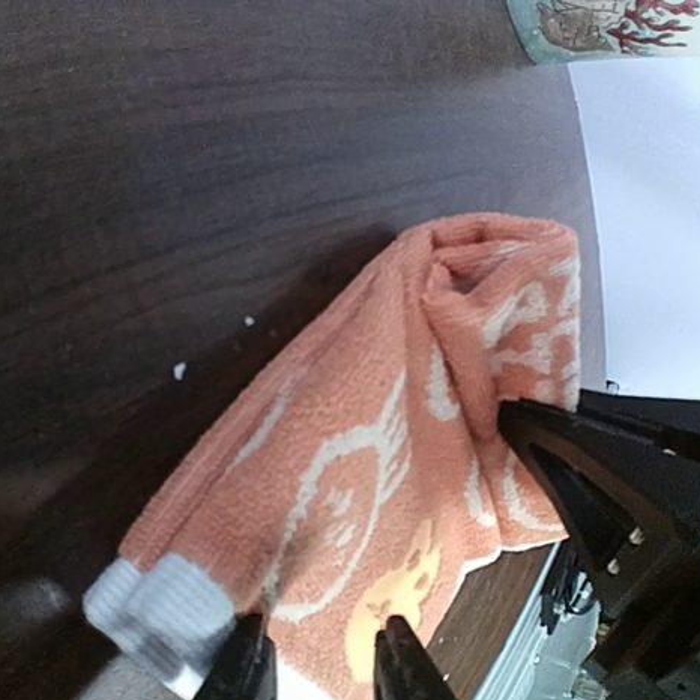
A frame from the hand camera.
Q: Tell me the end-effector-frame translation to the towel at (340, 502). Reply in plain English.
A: Your fingertips get to the towel at (340, 502) if you move the hand 0.3 cm to the right, 1.4 cm up and 2.8 cm forward.
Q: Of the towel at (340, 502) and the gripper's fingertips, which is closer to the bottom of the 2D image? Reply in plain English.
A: The gripper's fingertips are nearer the bottom of the 2D image than the towel at (340, 502).
